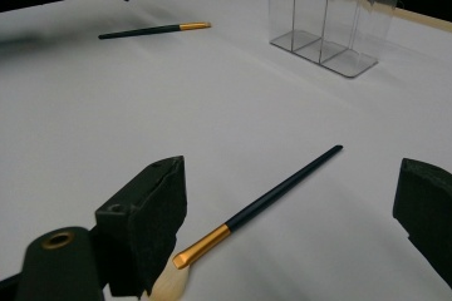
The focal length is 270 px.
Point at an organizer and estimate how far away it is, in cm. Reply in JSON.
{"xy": [330, 31], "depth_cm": 26.9}
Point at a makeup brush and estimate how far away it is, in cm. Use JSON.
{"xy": [168, 289], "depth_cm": 14.3}
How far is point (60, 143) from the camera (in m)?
0.230
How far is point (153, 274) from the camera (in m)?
0.072
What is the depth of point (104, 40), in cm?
36.5
